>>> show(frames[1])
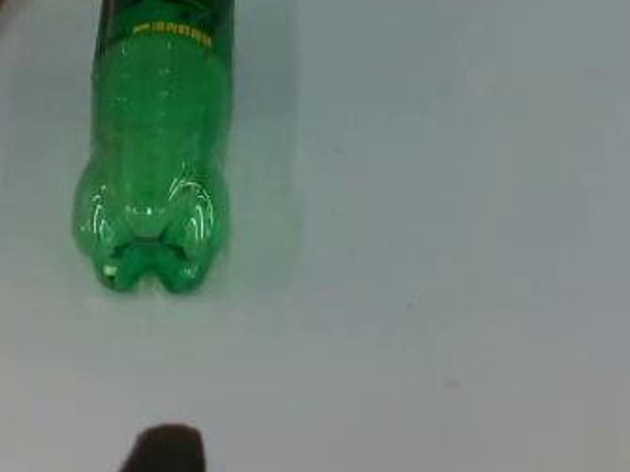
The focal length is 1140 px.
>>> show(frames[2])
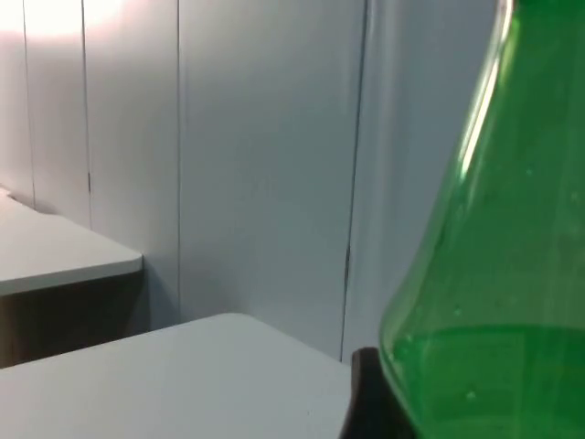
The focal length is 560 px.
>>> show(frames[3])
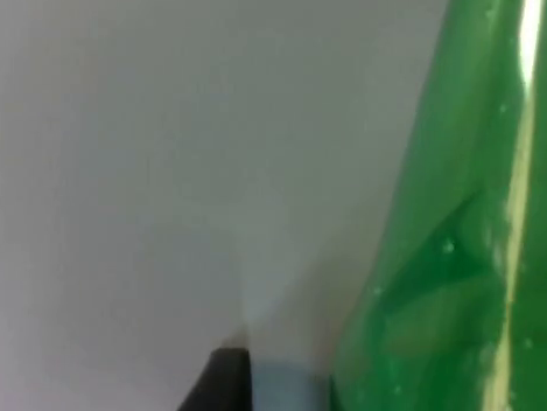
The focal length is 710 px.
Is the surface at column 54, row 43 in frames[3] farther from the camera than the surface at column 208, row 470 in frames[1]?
No
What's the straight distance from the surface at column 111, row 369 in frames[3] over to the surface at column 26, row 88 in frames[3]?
0.045m
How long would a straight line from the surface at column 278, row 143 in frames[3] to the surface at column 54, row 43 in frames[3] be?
0.035m
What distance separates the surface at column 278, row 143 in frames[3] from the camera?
0.107m
